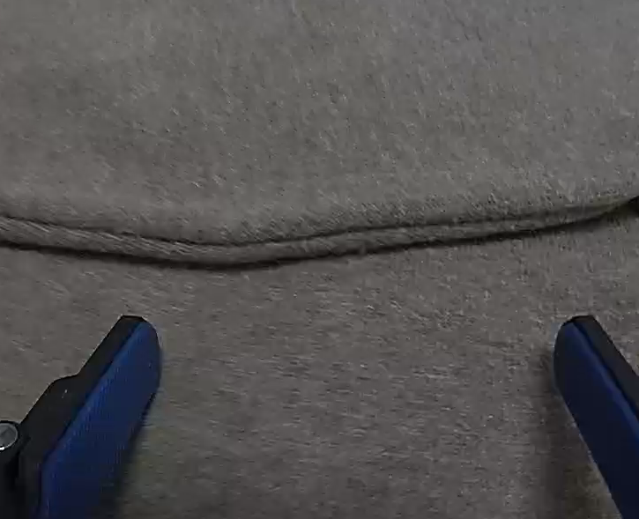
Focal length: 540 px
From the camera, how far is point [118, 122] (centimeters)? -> I'd estimate 14.0 cm.
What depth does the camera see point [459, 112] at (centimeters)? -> Somewhere near 14.2 cm.
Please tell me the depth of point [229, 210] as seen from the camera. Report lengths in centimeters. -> Depth: 12.7 cm.
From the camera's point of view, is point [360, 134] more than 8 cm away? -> yes
